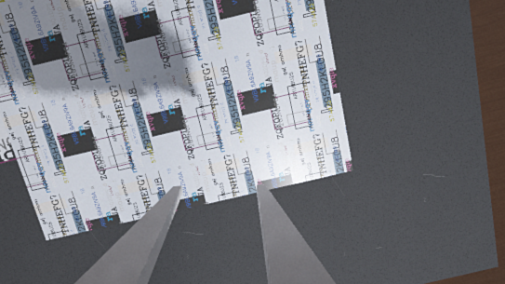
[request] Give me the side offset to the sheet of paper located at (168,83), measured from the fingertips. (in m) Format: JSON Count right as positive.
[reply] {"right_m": -0.053}
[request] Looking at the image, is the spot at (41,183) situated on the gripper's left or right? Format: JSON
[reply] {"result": "left"}
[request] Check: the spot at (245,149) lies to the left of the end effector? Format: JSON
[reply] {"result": false}
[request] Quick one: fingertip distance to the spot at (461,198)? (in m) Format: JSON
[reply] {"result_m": 0.253}
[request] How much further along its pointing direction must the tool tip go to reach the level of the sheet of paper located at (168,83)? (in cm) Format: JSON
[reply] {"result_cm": 11.6}
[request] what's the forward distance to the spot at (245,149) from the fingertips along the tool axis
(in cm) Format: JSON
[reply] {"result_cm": 10.5}
